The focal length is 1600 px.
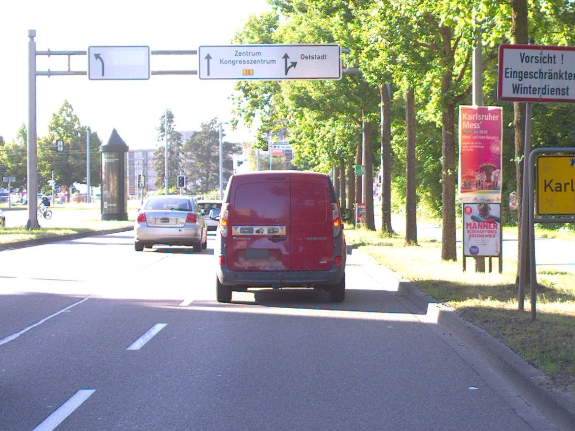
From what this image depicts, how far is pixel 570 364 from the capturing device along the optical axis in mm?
12052

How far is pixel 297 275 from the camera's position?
67.1 feet

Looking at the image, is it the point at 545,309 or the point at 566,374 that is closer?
the point at 566,374

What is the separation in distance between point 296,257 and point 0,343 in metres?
5.69

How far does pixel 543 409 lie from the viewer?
429 inches

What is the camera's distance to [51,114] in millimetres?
56042

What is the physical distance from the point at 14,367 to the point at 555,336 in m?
4.73

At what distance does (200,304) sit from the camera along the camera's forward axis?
819 inches

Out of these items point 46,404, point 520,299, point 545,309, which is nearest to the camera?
point 46,404

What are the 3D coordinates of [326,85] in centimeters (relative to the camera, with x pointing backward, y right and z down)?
(-5817, 141, -471)

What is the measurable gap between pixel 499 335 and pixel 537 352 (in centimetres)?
182

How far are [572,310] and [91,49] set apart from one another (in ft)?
132

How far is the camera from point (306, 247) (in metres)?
20.5

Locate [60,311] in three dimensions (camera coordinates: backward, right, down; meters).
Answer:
(-19.50, -2.76, 1.16)

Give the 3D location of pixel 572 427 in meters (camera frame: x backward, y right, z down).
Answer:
(-9.71, 1.75, 1.29)

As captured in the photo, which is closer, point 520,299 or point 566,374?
point 566,374

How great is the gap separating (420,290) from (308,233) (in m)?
2.96

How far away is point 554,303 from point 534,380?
273 inches

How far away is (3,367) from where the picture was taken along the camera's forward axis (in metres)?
13.5

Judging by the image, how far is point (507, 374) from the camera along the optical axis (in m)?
13.0

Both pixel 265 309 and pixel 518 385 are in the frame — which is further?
pixel 265 309

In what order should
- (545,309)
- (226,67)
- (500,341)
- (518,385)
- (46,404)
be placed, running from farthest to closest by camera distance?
(226,67)
(545,309)
(500,341)
(518,385)
(46,404)

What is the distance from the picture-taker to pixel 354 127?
72.2m
